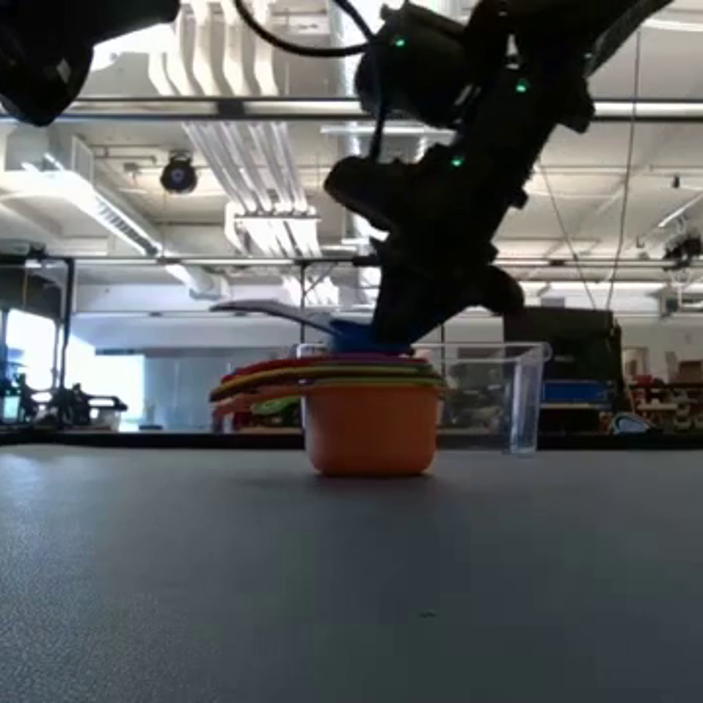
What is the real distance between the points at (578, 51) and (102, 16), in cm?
29.2
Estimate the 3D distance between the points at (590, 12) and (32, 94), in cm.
32.3
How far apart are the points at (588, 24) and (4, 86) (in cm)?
33.2
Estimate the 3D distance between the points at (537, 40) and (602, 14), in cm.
5.0
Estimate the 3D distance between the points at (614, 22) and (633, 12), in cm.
2.0
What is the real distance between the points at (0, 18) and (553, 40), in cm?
31.7
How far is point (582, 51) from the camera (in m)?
0.419
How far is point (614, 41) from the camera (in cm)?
43.1
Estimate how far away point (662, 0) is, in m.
0.430
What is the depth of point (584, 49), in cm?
41.7
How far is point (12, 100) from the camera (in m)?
0.329
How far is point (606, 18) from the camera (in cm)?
39.1
